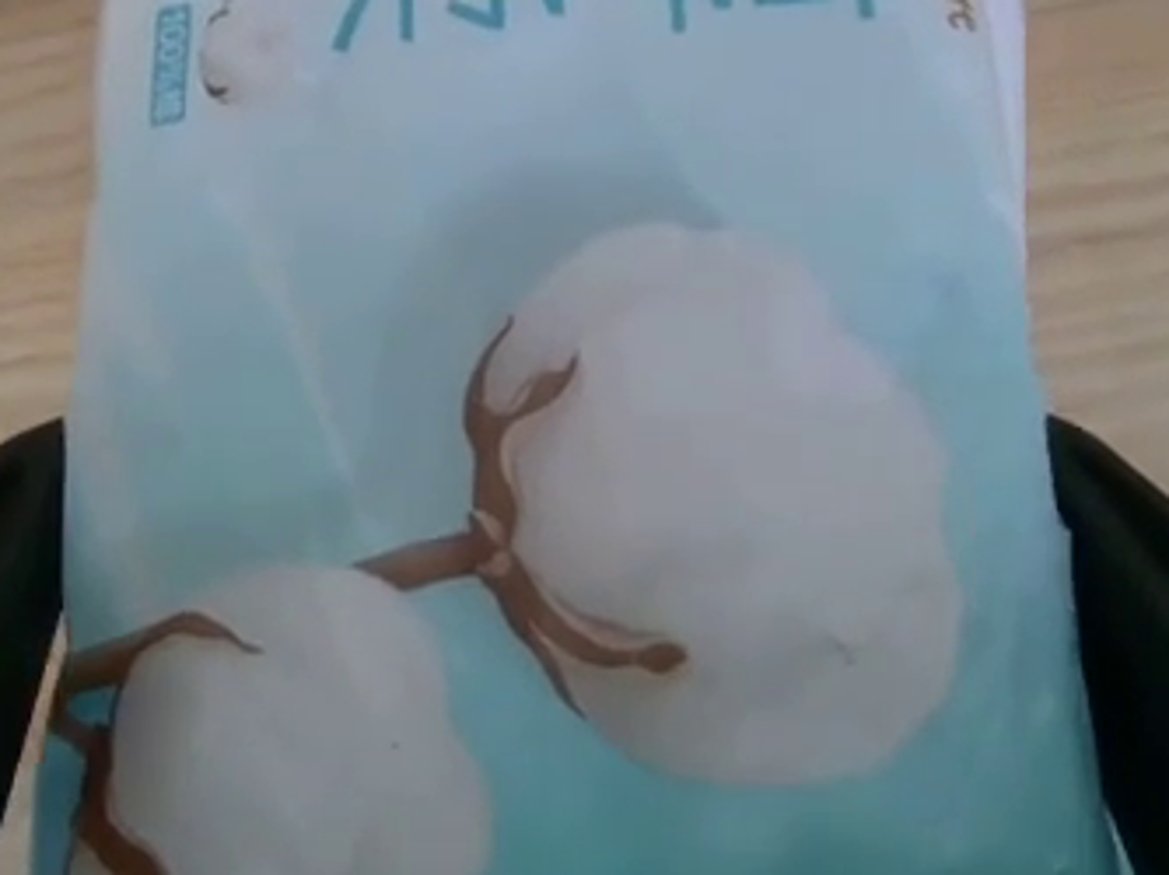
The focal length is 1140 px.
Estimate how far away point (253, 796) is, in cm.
10.5
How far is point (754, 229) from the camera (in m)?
0.108
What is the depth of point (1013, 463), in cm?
9.8
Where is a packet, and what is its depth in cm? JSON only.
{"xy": [572, 761], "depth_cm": 10.2}
